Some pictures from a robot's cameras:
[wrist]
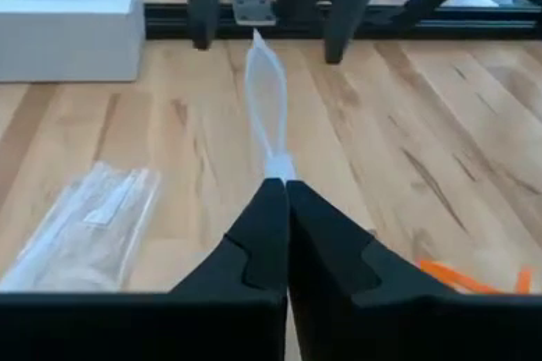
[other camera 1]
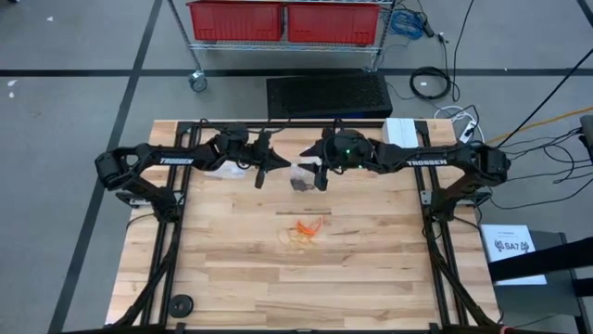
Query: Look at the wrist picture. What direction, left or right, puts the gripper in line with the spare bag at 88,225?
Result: left
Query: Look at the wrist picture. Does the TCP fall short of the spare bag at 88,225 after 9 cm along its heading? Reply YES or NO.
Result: YES
